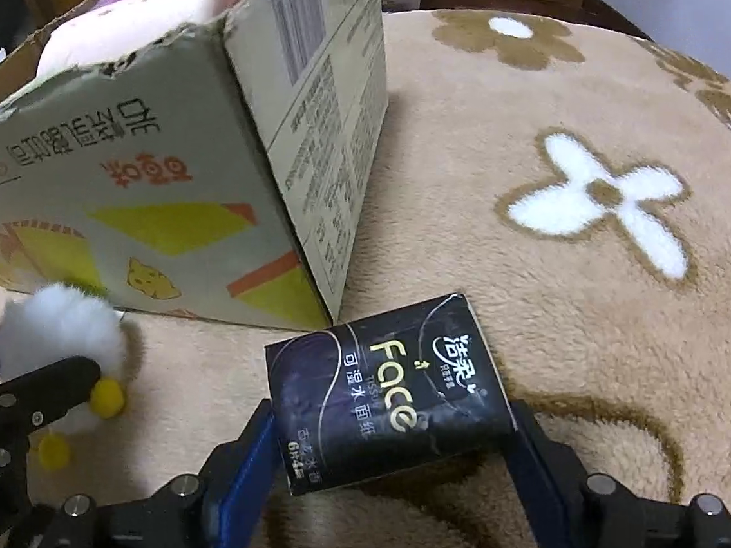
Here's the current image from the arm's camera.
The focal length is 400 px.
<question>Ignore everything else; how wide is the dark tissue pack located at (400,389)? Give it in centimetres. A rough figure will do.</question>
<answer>6 centimetres.</answer>
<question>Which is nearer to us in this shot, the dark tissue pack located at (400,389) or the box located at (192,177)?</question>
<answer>The box.</answer>
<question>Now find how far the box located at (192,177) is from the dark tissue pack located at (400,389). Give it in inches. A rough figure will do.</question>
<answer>3 inches.</answer>
